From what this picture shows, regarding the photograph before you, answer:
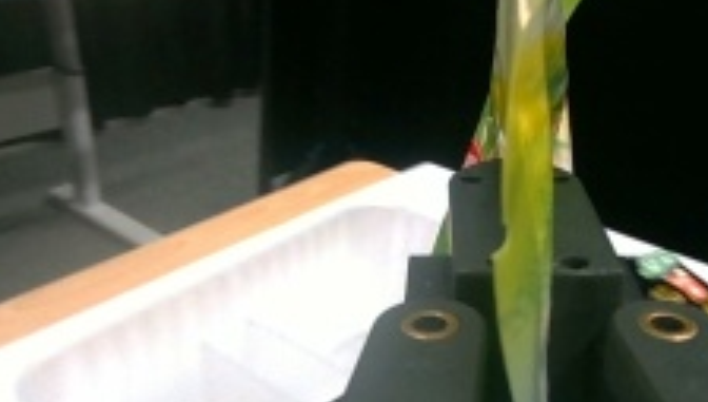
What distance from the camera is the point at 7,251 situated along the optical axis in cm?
179.9

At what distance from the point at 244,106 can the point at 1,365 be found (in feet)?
7.939

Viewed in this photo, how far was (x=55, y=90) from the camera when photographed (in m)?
1.781

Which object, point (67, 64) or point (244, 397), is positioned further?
point (67, 64)

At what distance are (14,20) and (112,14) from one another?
0.345 meters

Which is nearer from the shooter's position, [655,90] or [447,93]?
[655,90]

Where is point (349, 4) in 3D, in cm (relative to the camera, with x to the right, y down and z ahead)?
(-0.2, -34.5, 124.8)

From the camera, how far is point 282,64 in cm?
147.2

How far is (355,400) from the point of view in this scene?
65mm

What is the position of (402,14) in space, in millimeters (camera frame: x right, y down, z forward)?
(89, -322, 1208)

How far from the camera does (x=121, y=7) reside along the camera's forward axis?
2.320m

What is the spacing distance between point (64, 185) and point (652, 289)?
195.1 cm

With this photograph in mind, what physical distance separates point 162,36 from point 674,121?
1991mm

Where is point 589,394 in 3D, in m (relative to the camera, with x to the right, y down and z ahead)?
(0.029, 0.024, 0.080)

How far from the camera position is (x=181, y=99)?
2608 millimetres

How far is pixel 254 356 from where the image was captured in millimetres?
373

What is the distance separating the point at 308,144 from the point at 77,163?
66.4cm

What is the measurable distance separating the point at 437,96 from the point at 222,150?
4.251 feet

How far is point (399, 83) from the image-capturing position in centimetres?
125.9

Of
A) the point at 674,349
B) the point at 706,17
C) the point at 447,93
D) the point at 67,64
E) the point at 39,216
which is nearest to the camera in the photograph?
the point at 674,349

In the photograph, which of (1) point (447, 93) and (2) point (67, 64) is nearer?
(1) point (447, 93)

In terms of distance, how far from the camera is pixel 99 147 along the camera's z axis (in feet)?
7.647

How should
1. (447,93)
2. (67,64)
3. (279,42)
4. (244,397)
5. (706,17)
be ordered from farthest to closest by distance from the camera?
(67,64)
(279,42)
(447,93)
(706,17)
(244,397)
